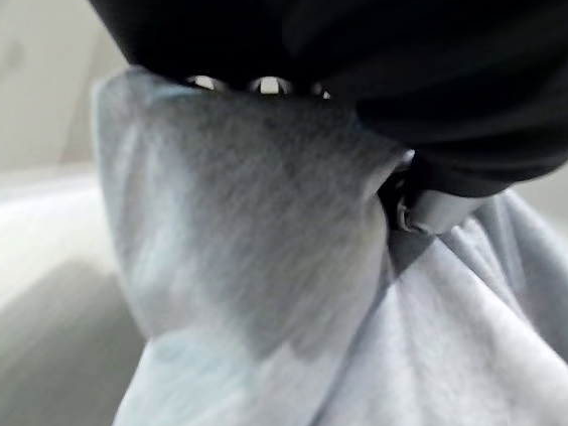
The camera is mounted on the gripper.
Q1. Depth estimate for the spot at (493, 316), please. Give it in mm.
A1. 82 millimeters.

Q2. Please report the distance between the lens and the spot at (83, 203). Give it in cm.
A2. 19.3 centimeters.

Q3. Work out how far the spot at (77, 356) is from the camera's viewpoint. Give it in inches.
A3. 5.4 inches.

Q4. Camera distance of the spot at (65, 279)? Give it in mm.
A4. 156 millimeters.

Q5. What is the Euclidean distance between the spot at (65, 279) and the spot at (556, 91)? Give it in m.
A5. 0.190 meters.

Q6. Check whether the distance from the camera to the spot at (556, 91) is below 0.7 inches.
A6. No.

